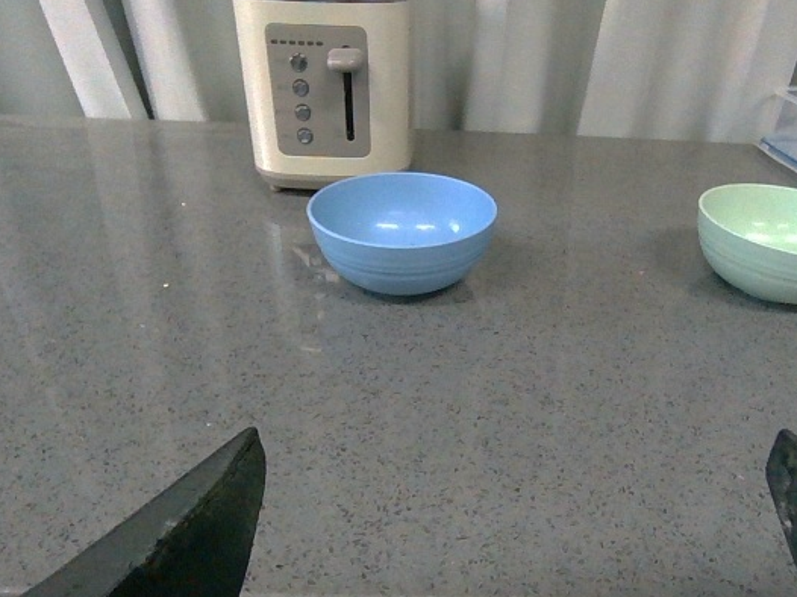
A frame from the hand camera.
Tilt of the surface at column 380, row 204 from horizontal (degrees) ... 67
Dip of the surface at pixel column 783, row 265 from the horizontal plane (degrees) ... 74
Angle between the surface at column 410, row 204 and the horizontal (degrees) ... 64
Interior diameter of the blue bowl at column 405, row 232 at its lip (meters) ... 0.129
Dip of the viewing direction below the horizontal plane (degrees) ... 30
